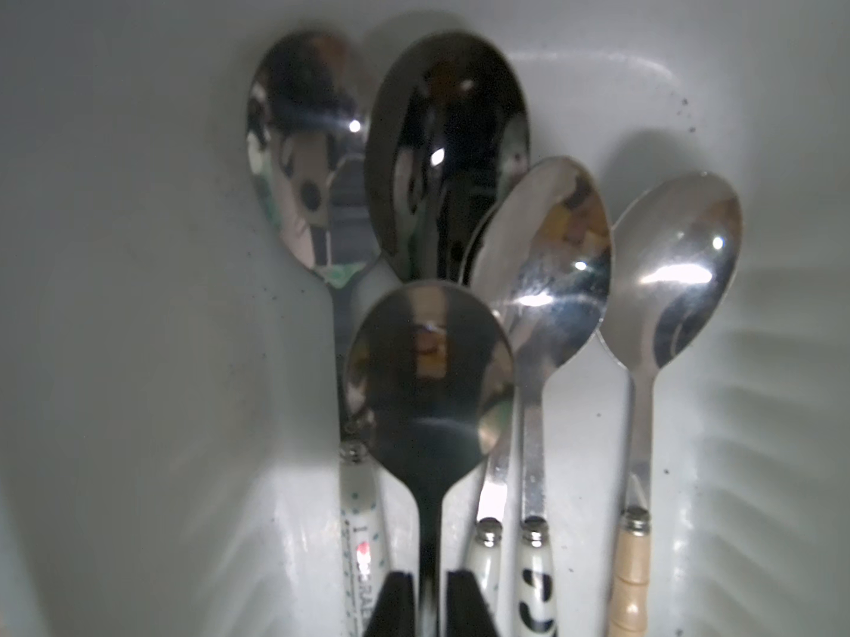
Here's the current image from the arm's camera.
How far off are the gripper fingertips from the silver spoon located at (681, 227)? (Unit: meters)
0.102 m
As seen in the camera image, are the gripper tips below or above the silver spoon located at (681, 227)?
below
